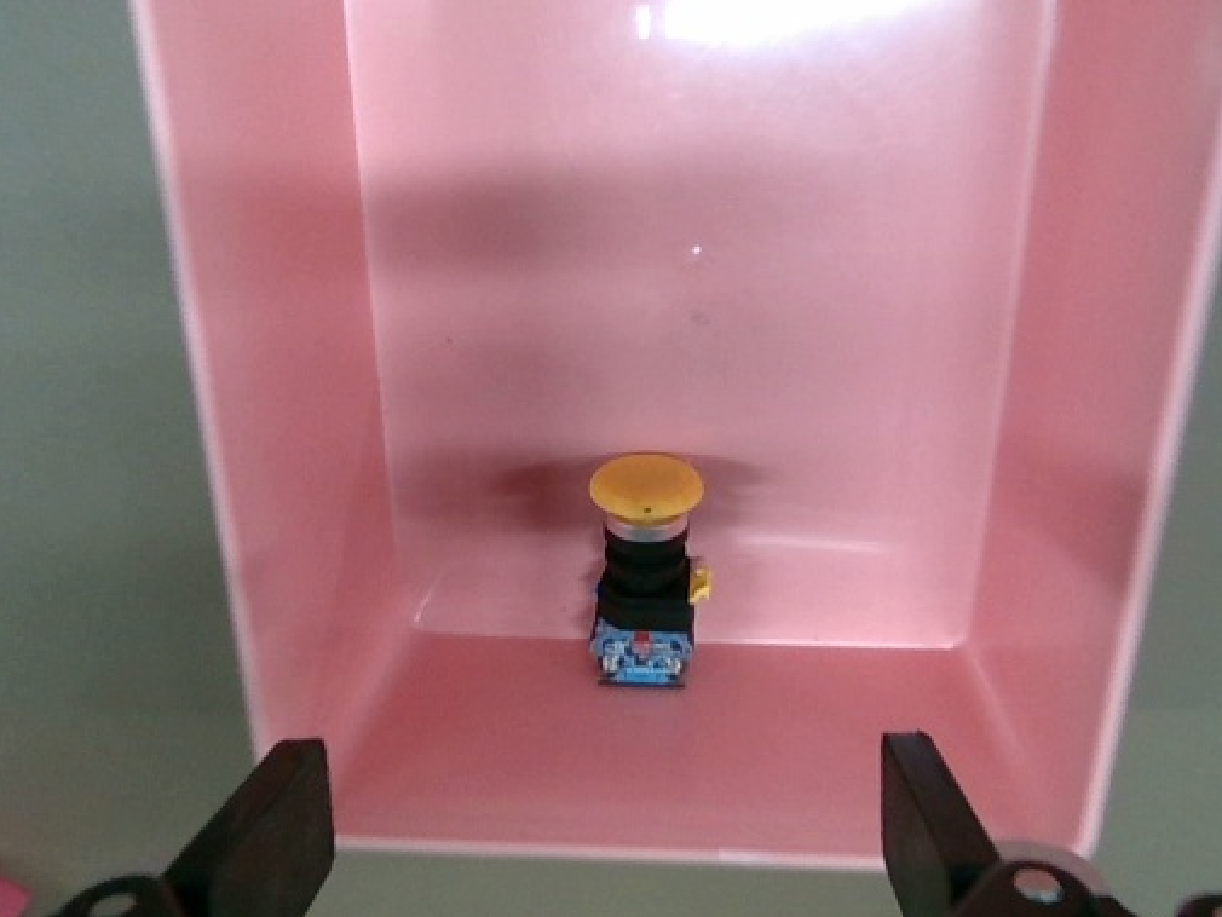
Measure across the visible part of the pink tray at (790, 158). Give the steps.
Actual span ≈ 26.0 cm
Edge pixels: (192, 345), (1196, 345)
Apparent span = 1196 − 192 = 1004 px
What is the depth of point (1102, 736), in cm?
25.7
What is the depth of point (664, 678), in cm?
34.4
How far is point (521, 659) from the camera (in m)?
0.36
